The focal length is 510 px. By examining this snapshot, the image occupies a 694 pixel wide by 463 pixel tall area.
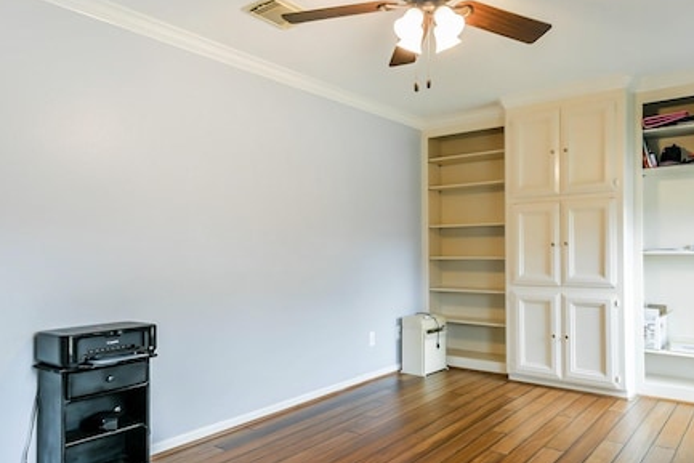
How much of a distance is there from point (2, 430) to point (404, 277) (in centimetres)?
336

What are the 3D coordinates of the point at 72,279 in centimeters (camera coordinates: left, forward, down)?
(139, 270, 25)

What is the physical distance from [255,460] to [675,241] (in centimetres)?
355

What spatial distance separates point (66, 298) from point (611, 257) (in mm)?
3688

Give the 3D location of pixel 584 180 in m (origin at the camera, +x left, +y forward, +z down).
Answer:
(-1.92, 4.04, -0.41)

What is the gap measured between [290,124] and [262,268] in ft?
3.63

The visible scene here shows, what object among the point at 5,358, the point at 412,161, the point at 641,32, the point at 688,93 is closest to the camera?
the point at 5,358

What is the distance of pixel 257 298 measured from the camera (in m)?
3.59

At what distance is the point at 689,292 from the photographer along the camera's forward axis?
3.92 metres

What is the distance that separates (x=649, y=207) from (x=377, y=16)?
2800 millimetres

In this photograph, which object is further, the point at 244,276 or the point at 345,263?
the point at 345,263

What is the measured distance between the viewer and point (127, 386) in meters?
2.60

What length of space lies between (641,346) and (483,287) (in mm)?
1565

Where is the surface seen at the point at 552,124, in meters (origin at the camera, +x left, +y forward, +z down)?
(-1.72, 4.21, -0.89)

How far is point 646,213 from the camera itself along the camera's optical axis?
4080 millimetres

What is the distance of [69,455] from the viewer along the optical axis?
8.48ft

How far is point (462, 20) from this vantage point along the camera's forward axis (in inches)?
90.7

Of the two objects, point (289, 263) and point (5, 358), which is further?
point (289, 263)

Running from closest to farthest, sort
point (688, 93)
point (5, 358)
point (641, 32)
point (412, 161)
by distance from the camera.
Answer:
1. point (5, 358)
2. point (641, 32)
3. point (688, 93)
4. point (412, 161)

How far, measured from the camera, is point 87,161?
110 inches

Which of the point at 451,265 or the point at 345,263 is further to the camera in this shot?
the point at 451,265

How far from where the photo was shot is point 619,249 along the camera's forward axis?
151 inches

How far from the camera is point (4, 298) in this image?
2463 millimetres
